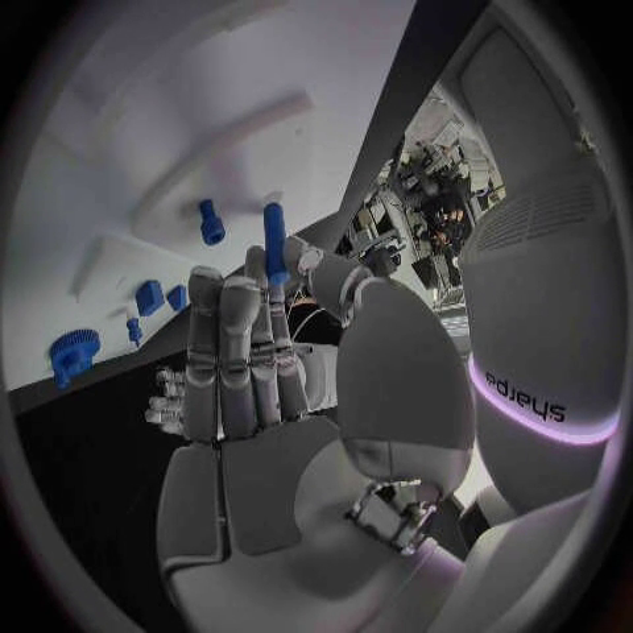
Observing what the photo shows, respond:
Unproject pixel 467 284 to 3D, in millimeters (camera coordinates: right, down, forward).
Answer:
(176, -29, 155)

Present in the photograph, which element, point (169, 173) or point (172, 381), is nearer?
point (169, 173)

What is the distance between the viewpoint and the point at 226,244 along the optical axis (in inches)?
5.78

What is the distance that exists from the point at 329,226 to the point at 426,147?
9.443ft

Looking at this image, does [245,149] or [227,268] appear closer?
[245,149]

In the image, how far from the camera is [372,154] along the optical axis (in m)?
0.14

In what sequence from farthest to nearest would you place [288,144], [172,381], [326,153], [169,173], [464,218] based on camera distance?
[464,218], [172,381], [326,153], [288,144], [169,173]

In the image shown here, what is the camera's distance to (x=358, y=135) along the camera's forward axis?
10.3 cm

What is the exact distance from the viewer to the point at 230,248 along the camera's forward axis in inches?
6.28

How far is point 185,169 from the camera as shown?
6.1 cm

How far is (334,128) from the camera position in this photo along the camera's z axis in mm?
88

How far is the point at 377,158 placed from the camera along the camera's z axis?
15.5 centimetres

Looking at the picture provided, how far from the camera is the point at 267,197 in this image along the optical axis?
120 mm

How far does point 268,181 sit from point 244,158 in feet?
0.10

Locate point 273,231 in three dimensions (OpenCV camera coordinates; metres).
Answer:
(-0.027, -0.048, 0.120)

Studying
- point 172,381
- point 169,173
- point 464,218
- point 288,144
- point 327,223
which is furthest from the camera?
point 464,218

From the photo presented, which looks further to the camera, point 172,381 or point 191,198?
point 172,381

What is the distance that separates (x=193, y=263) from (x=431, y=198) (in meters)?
2.92

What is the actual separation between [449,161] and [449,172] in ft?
0.59

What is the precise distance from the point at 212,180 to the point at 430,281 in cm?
394.2

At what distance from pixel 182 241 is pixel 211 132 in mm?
71

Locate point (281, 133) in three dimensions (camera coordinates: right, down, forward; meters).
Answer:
(-0.016, -0.076, 0.074)

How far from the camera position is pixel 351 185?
0.615 ft
